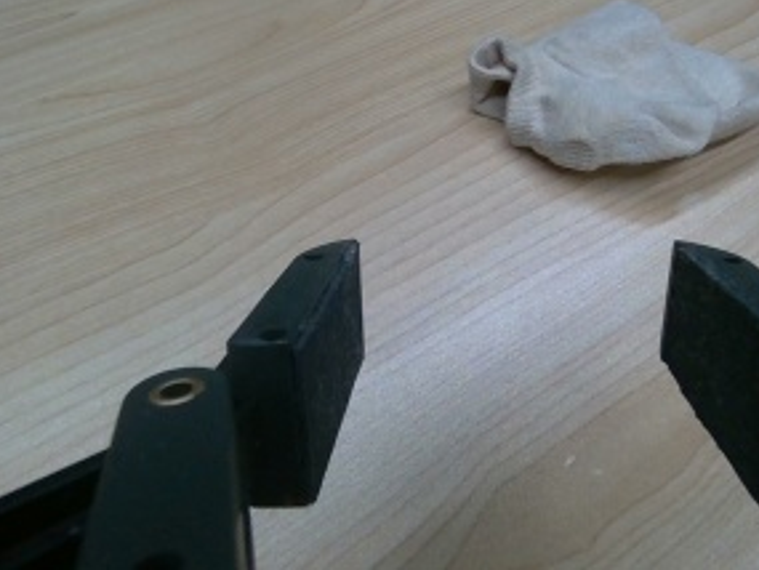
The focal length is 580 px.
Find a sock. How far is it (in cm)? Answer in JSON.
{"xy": [608, 97], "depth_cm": 19.6}
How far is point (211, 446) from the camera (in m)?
0.06
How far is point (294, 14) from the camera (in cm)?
26.1
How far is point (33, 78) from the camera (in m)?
0.23
